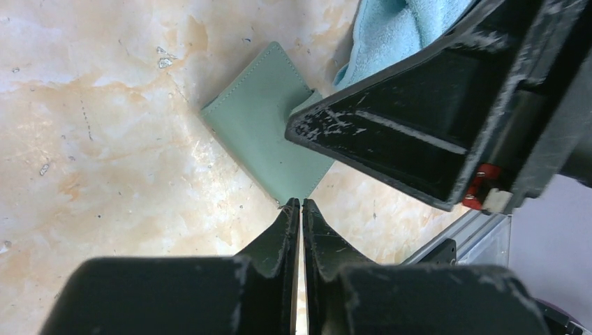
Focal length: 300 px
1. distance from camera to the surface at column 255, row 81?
about 200 mm
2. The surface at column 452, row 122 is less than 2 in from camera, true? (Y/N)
N
